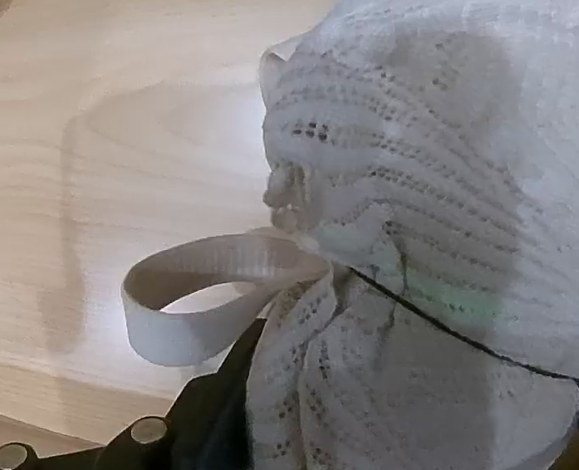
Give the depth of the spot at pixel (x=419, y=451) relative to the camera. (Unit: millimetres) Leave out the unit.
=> 77
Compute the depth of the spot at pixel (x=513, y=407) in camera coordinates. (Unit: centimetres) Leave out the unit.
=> 7.4
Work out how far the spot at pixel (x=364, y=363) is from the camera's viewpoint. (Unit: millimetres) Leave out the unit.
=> 77
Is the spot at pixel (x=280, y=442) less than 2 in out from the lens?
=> No
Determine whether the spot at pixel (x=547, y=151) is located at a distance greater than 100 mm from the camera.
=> No
